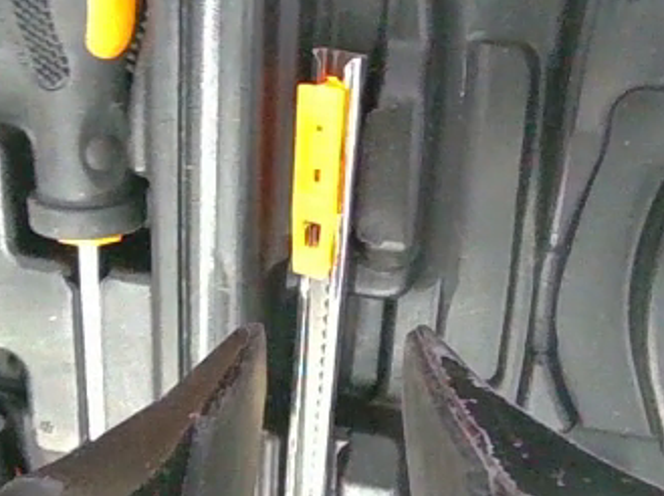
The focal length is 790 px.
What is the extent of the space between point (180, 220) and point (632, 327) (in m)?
0.098

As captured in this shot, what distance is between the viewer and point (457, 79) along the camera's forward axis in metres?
0.161

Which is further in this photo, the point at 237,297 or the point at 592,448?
the point at 592,448

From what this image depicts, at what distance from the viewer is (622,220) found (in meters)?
0.164

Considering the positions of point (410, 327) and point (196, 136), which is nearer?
point (196, 136)

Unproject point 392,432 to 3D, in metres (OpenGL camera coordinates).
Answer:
(0.014, -0.043, -0.183)

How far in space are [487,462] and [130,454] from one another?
0.124 ft

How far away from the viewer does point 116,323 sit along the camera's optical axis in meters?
0.179

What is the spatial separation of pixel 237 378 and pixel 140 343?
0.240 feet

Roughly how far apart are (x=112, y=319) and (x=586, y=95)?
0.112m

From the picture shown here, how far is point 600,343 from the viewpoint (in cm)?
17.4

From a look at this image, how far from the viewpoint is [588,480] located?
0.248 ft

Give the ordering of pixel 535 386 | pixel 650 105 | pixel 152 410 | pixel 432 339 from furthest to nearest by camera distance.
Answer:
pixel 535 386 > pixel 650 105 > pixel 432 339 > pixel 152 410

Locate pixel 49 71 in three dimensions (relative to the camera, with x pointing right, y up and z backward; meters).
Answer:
(-0.055, 0.034, -0.153)

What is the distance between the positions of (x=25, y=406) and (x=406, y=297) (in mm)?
105

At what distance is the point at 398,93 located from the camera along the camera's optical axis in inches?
5.88

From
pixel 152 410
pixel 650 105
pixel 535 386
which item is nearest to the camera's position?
pixel 152 410

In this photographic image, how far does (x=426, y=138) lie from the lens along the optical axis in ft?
0.503

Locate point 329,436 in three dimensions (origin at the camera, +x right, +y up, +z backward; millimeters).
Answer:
(0, -42, -177)

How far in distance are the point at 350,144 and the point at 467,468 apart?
0.266ft

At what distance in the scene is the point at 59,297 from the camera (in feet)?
0.589

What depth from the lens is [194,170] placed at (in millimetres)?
156

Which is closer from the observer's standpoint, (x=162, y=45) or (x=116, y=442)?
(x=116, y=442)
